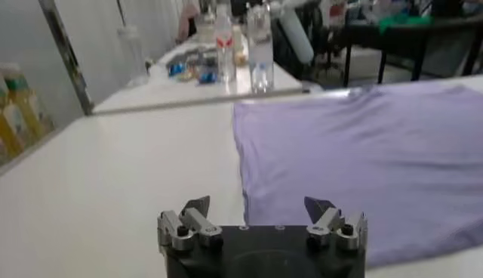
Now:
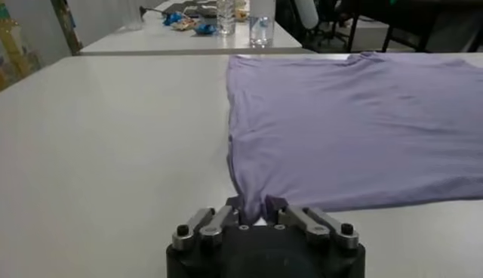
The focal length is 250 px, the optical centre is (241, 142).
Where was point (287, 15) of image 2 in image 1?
[284, 52]
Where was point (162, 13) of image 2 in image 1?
[166, 65]
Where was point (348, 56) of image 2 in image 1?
[348, 92]
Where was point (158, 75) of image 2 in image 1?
[167, 129]
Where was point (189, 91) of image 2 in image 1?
[198, 143]
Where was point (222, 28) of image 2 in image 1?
[223, 74]
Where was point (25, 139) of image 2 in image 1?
[41, 209]
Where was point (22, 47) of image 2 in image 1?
[38, 114]
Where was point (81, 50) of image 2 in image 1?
[94, 110]
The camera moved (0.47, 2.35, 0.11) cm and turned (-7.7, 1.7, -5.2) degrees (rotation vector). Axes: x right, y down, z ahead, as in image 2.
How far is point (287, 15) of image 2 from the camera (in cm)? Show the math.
Match in image 1: (284, 52)
Lens distortion: small
Corrected for the turn = (284, 52) rotated by (7.7, -1.7, 5.2) degrees = (289, 17)
Shift in x = 289 - 287 = 2 px, too small to triangulate
Estimated depth ≈ 240.5 cm
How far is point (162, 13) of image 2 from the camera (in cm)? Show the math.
Match in image 1: (166, 65)
Lens distortion: small
Corrected for the turn = (166, 65) rotated by (7.7, -1.7, 5.2) degrees = (163, 18)
Shift in y = 18 - 13 = 5 px, too small to triangulate
Estimated depth ≈ 104.8 cm
